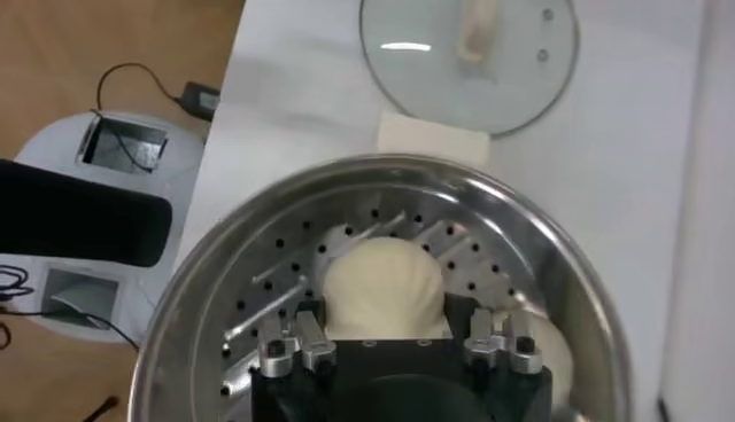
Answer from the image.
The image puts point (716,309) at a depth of 42.4 centimeters.
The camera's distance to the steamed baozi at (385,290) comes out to 23.6 centimeters.
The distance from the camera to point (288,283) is 29.1 centimeters.
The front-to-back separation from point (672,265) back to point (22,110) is 70.7 centimeters.
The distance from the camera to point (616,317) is 23.6 centimeters.
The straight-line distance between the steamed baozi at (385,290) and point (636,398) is 41.2 centimeters.
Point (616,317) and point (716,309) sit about 30.5 centimeters from each other.
